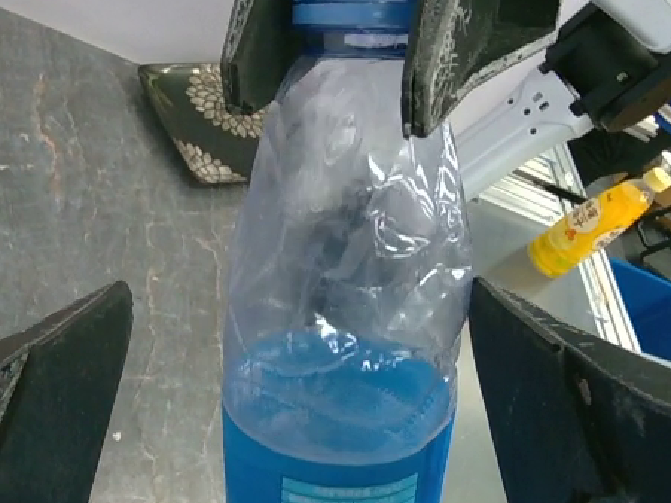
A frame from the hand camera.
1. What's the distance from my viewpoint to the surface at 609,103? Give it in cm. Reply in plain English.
In this image, the depth of the surface at 609,103 is roughly 47.6 cm.
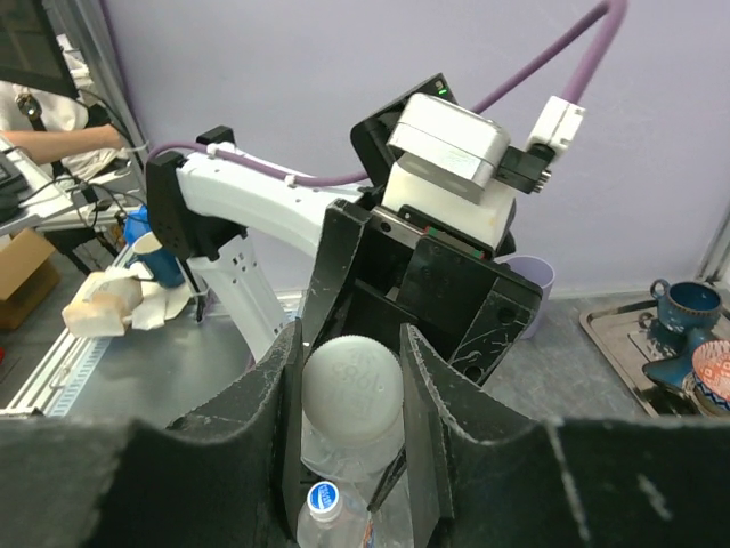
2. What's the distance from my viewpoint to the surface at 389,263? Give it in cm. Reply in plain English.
In this image, the depth of the surface at 389,263 is roughly 23.9 cm.
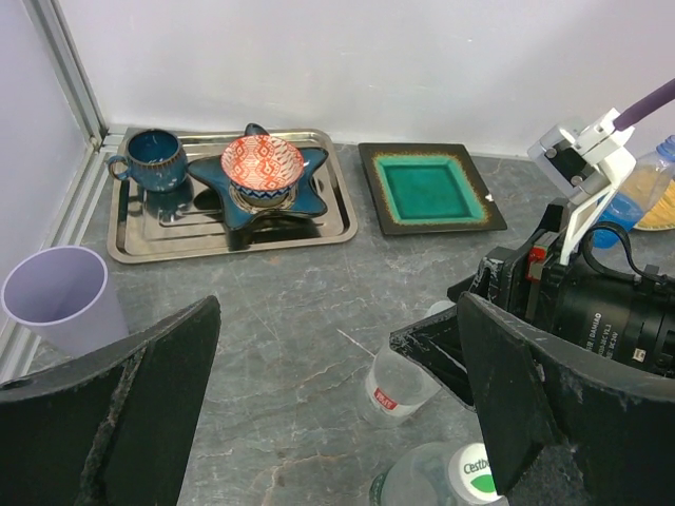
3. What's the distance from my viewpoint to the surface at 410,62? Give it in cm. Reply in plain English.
In this image, the depth of the surface at 410,62 is roughly 66.8 cm.
